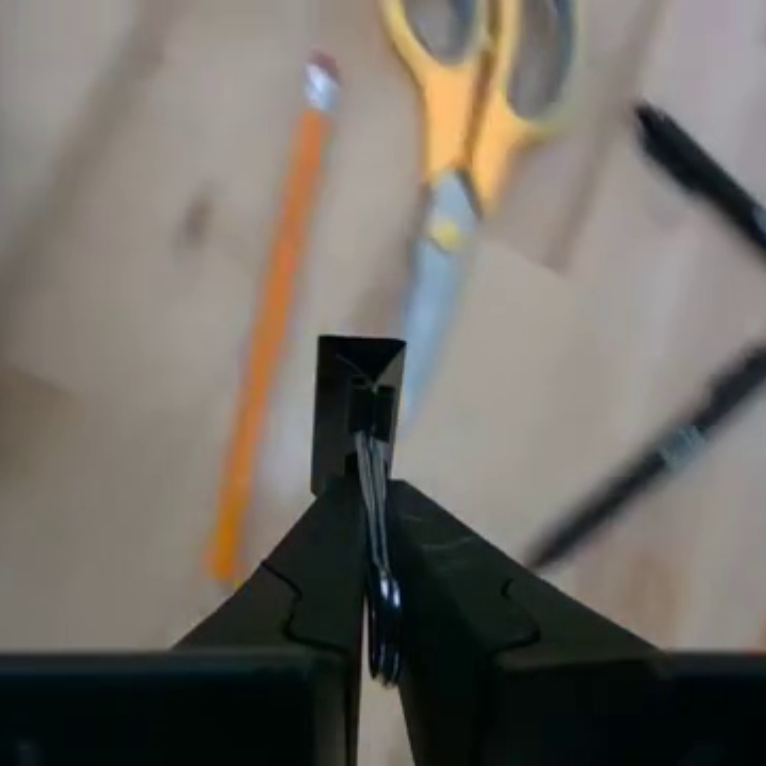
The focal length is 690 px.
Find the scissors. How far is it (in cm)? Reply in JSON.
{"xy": [469, 75], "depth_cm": 23.6}
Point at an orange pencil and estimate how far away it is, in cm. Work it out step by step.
Position in the image: (324, 81)
Endpoints: (217, 579), (326, 56)
Span in the image = √((326 - 217)² + (579 - 56)²) = 534 px
Real span ≈ 17.3 cm
Depth = focal length · real span / span in the image = 690 · 17.3 / 534 = 22.4 cm
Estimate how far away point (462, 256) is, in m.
0.233
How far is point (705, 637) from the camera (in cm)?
24.2
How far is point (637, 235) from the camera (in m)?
0.249
